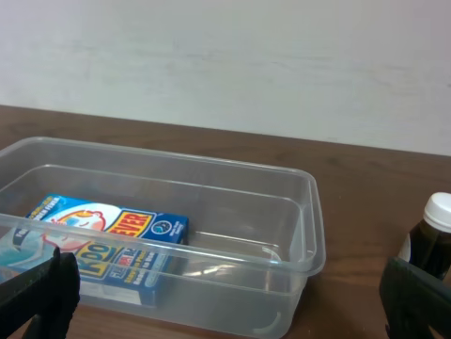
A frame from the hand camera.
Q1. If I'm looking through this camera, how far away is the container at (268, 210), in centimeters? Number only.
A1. 32.5

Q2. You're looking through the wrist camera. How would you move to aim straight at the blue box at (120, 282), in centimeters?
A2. left: 8.7, down: 11.1

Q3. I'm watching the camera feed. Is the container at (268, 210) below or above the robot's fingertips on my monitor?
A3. above

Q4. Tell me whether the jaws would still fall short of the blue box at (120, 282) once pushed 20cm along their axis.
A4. no

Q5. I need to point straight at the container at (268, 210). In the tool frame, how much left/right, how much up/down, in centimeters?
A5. right: 4.0, down: 10.5

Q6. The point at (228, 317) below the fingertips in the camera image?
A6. yes

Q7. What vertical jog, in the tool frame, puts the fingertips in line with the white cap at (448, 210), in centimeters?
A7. down: 5.8

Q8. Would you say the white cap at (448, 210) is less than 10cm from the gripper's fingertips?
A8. no

